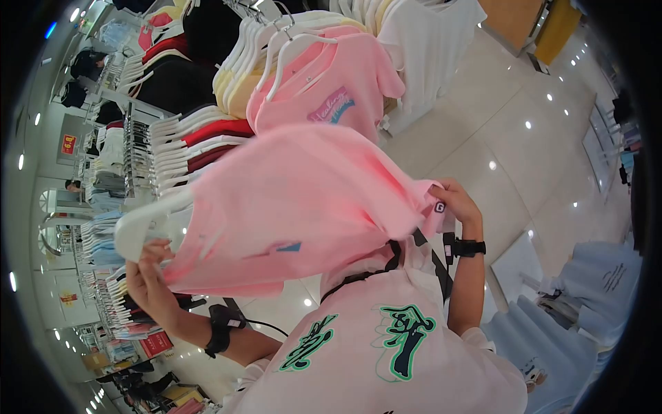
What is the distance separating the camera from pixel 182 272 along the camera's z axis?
27.1 centimetres

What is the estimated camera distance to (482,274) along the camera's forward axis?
0.321 meters

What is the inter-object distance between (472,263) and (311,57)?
1.905 ft

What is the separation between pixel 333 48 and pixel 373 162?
1.002ft

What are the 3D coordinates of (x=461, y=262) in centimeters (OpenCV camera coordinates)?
(28.3, 12.3, 36.4)

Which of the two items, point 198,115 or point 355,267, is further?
point 198,115

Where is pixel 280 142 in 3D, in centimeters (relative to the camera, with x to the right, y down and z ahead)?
(-4.2, -5.6, 18.7)

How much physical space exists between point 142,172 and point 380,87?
2.452ft

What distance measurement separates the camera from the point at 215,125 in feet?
1.592

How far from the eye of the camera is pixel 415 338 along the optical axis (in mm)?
200

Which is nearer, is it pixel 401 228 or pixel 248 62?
pixel 401 228

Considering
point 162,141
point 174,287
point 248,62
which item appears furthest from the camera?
point 162,141

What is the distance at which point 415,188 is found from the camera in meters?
0.372

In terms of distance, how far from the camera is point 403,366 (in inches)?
6.28

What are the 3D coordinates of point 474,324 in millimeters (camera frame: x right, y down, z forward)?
(300, 242, 293)

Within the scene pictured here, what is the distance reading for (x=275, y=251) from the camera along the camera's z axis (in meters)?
0.421

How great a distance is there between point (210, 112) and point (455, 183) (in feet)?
2.146

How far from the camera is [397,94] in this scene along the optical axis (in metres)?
0.608

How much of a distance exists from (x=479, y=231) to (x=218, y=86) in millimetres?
729

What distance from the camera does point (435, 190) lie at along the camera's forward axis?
0.376 m

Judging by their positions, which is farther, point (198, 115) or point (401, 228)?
point (198, 115)

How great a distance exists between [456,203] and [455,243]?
0.094m

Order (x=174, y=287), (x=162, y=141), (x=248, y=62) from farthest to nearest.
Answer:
(x=162, y=141) > (x=248, y=62) > (x=174, y=287)
